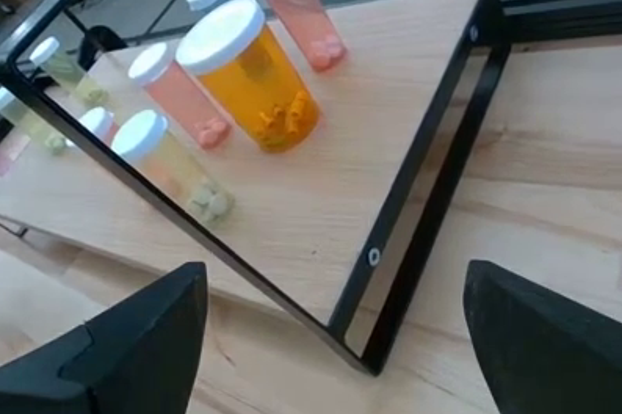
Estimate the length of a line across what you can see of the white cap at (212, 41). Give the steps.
Actual size ≈ 4.3 cm
Edge pixels: (180, 63), (261, 9)
Apparent size = sqrt((261 - 180)^2 + (63 - 9)^2) = 97 px
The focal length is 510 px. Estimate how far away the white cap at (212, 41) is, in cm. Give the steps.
Distance = focal length * actual size / apparent size = 510 * 4.3 / 97 = 22.6 cm
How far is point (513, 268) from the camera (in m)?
0.21
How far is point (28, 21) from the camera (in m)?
0.11
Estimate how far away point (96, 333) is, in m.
0.07
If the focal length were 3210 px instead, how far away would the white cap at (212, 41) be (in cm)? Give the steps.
Distance = focal length * actual size / apparent size = 3210 * 4.3 / 97 = 142.3 cm
